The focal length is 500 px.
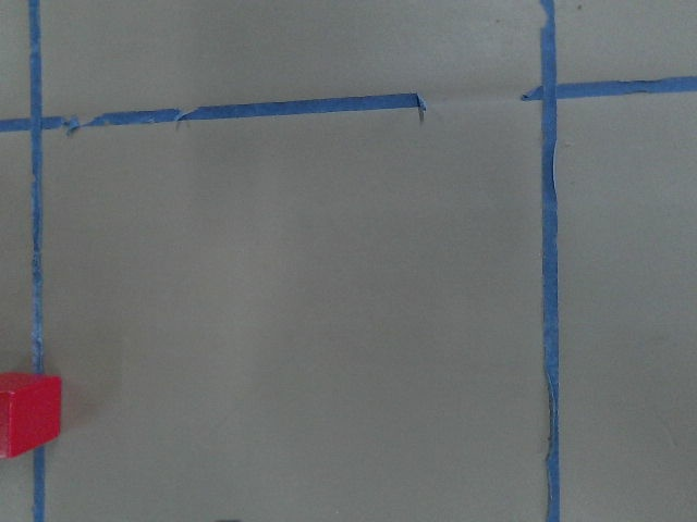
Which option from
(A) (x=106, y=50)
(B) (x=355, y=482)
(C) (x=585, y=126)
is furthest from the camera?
(A) (x=106, y=50)

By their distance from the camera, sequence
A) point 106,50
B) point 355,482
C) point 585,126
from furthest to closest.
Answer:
1. point 106,50
2. point 355,482
3. point 585,126

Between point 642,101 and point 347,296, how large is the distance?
0.243m

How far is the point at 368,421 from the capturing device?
1.208 ft

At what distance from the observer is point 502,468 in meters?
0.354

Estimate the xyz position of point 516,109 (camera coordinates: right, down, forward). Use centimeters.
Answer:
(11.7, -10.5, 35.3)

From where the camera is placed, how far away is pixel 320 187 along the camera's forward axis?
37.4cm

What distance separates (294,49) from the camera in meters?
0.377

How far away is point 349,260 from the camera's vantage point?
14.59 inches

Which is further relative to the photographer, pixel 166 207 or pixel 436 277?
pixel 166 207

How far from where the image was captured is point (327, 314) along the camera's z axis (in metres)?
0.373

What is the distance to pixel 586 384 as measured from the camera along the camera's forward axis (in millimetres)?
346

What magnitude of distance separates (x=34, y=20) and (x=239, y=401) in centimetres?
35.1

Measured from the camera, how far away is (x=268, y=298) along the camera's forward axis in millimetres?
380

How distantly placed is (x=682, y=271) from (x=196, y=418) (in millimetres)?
363

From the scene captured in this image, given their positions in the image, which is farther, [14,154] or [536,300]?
[14,154]

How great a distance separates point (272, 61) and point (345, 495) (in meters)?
0.328

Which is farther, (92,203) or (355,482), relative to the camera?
(92,203)

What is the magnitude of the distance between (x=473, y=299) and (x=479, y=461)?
4.53 inches

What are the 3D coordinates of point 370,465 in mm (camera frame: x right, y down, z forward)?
(15, 151, 368)

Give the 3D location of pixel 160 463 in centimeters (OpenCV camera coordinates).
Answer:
(-14.7, 16.0, 39.2)

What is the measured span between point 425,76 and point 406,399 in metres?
0.234

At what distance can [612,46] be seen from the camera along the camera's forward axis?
0.344 metres
